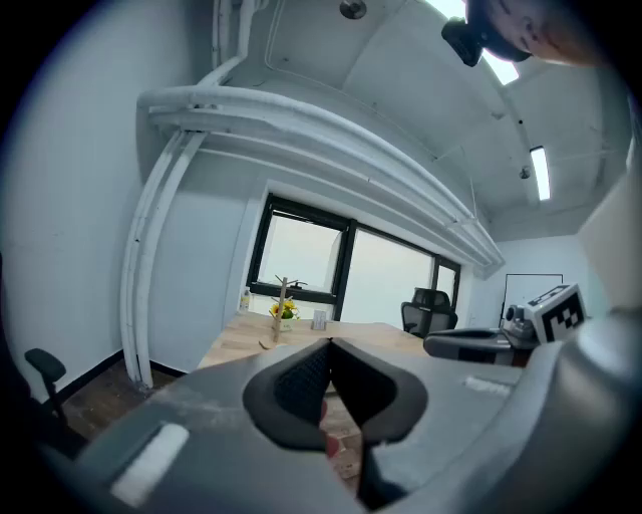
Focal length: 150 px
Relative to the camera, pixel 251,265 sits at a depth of 1.27 m.
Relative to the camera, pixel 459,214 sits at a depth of 1.20 m.
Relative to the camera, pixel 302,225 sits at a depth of 1.51 m.
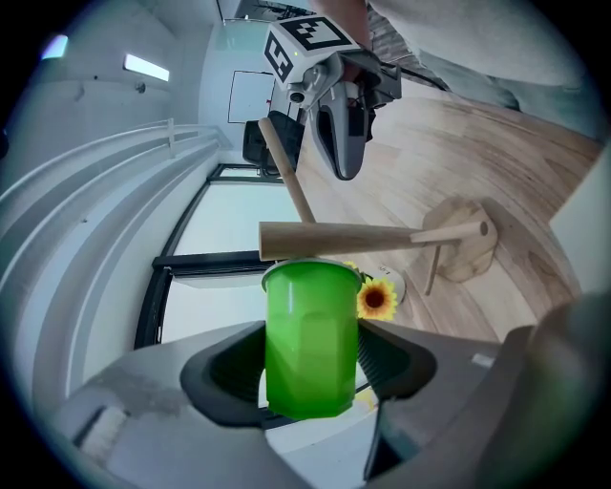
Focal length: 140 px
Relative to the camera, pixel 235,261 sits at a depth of 0.86 m.
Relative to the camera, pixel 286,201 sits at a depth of 1.73 m.
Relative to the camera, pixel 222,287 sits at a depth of 0.81 m.
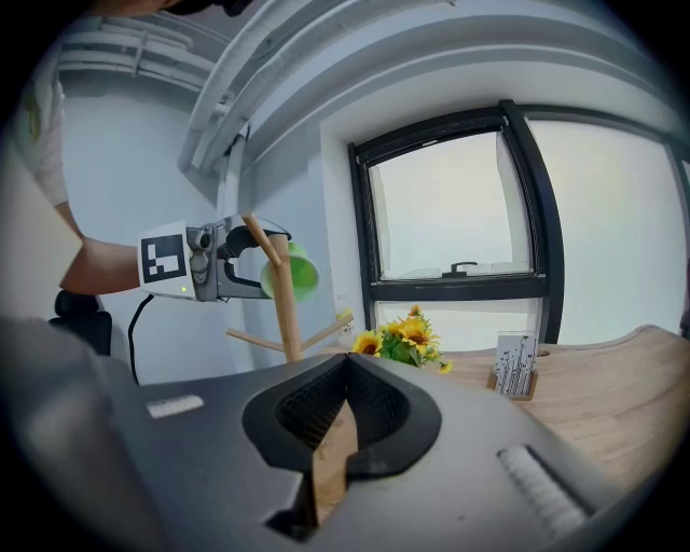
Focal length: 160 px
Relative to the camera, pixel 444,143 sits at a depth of 0.62 m.
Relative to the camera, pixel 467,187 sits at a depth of 0.62 m.
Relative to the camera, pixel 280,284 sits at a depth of 0.16 m.
